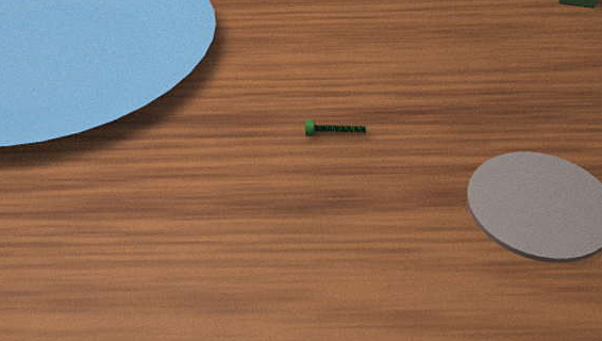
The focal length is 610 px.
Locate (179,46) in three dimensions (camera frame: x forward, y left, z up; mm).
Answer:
(478, 95, 97)

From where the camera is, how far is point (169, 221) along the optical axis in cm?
36.5

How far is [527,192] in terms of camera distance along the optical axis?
1.200 ft

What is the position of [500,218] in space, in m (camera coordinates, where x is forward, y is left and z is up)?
(0.352, -0.116, -0.028)

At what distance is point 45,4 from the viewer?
0.55 metres

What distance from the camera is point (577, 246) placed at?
1.101 feet

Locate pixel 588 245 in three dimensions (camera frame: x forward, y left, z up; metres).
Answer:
(0.336, -0.160, -0.042)

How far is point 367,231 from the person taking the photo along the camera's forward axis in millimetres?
354

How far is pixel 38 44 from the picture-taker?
50.2 centimetres

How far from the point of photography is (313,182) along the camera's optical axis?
1.258ft

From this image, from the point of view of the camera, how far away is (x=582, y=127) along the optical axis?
41.2 centimetres

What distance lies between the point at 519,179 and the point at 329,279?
0.14 metres

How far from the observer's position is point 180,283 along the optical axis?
333 mm
